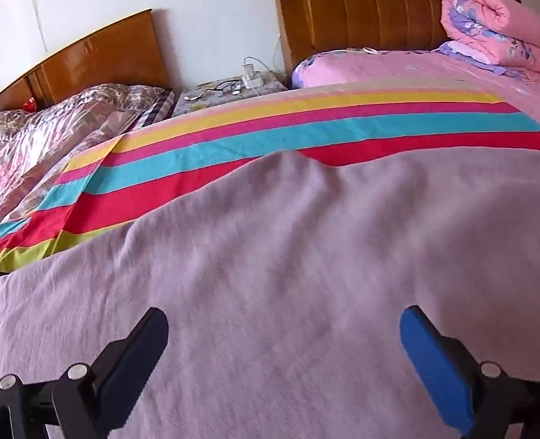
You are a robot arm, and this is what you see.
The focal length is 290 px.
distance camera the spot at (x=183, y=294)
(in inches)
approx. 7.3 in
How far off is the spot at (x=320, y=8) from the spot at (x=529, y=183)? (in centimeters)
approx. 130.7 cm
